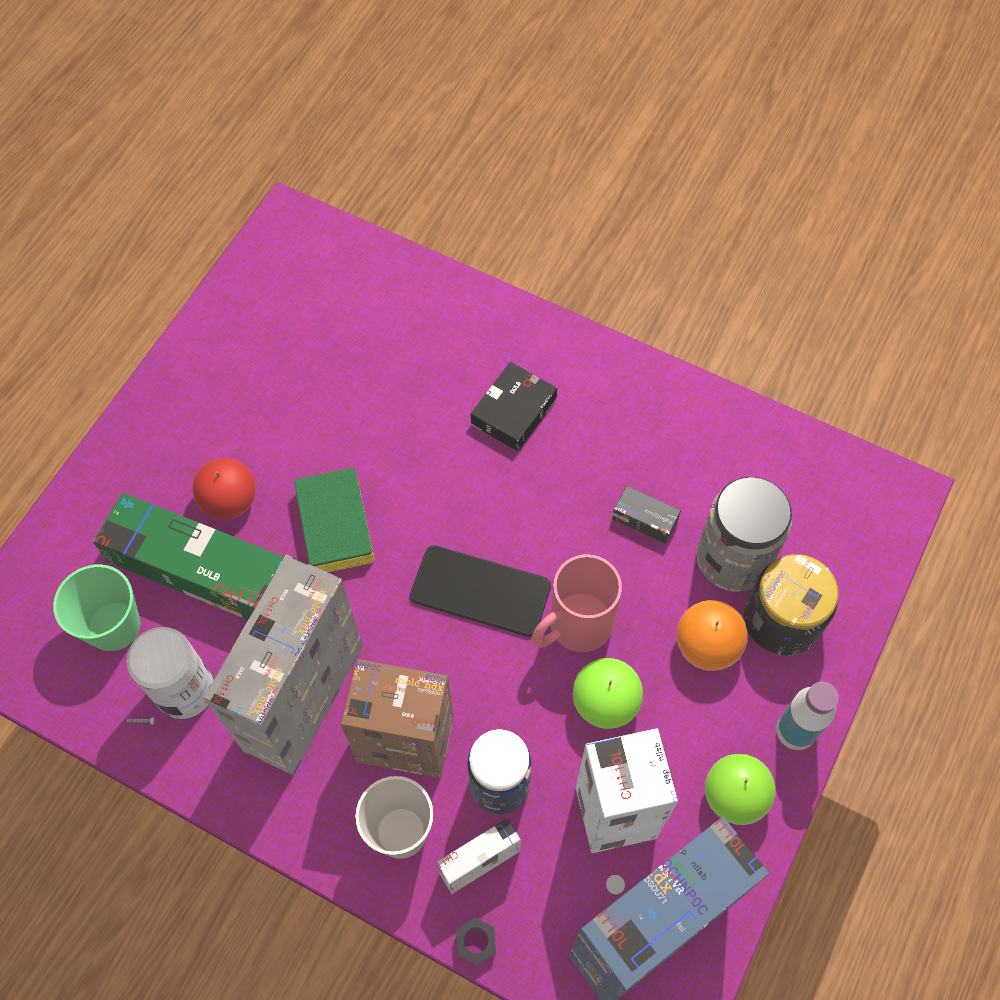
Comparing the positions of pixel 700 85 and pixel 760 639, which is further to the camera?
pixel 700 85

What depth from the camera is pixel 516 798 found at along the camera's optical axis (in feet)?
4.28

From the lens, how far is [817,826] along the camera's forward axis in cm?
196.9

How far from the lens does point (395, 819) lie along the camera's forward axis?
4.431 feet

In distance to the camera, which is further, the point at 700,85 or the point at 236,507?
the point at 700,85

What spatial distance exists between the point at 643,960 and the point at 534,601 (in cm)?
46.8

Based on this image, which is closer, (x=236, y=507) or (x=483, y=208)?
(x=236, y=507)

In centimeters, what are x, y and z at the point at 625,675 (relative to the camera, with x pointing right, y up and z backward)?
(13.3, -18.6, -135.3)

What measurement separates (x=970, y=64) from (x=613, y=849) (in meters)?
1.98

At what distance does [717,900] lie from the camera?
109.8 cm

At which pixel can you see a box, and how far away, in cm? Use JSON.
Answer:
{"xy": [398, 718], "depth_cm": 124.2}

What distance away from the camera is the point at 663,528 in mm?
1465

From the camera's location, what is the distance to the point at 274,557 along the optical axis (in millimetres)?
1415

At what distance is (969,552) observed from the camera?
2161 mm

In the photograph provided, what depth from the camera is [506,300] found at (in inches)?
64.22

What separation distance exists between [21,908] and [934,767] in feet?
4.65

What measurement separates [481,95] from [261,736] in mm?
1717

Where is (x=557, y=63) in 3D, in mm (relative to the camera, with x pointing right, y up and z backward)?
(118, 895, -2624)
